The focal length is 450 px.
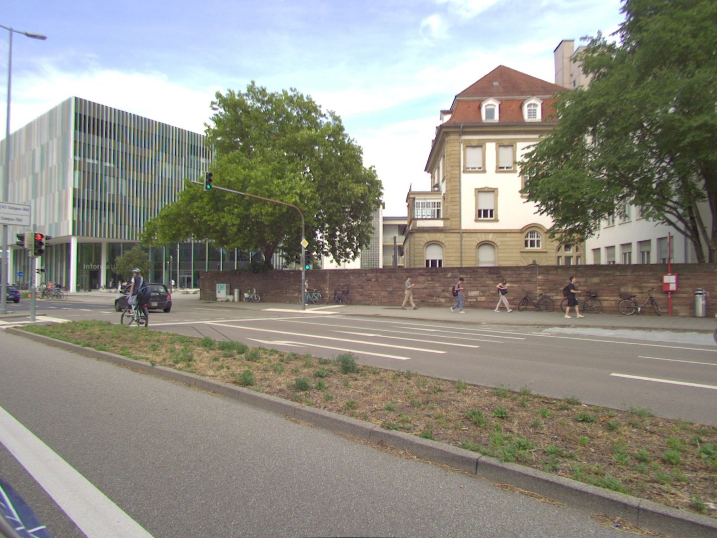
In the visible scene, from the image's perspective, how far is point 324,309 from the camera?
27.3 metres

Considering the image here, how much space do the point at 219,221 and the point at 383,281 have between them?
35.9ft

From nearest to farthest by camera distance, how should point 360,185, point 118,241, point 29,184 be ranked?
1. point 360,185
2. point 118,241
3. point 29,184

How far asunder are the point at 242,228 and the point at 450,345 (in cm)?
2031

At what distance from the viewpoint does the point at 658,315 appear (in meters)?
19.7

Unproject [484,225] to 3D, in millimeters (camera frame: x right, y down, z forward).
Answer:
(11285, -3773, 40051)

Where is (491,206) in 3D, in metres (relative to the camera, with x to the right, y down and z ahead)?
(11.93, -5.46, 40.25)

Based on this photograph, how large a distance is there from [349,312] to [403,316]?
13.9ft

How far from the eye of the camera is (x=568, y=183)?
18.7 meters

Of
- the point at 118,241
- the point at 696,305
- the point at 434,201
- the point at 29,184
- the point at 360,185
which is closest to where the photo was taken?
the point at 696,305

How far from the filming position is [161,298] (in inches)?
839

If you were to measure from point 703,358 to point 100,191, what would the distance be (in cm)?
7586

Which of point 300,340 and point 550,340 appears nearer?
point 300,340

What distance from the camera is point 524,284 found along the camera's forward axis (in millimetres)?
22781

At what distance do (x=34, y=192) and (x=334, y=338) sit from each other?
82.7m

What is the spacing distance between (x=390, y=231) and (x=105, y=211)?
44437 mm

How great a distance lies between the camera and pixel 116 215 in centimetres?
6977

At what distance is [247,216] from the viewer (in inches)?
1113

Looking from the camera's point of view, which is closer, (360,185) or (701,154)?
(701,154)

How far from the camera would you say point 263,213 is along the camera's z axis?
86.3ft

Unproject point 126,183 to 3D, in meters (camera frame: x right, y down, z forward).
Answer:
(-37.01, -13.27, 70.95)

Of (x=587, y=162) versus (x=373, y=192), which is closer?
(x=587, y=162)

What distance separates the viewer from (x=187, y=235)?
30.0 meters
